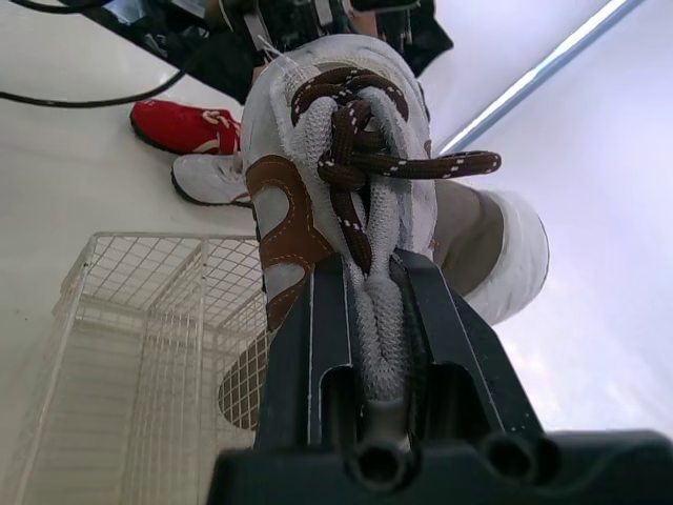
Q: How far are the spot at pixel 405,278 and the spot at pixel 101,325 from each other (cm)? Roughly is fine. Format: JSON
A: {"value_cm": 35}
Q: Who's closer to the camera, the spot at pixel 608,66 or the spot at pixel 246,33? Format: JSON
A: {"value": "spot at pixel 246,33"}
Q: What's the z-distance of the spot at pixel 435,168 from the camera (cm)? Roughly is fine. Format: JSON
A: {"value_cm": 9}
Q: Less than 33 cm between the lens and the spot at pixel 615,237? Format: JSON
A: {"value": false}
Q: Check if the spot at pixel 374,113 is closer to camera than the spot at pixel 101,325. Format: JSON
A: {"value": true}
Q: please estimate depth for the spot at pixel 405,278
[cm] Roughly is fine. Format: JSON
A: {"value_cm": 8}
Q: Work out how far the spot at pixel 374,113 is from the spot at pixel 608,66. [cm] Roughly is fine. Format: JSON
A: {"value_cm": 112}
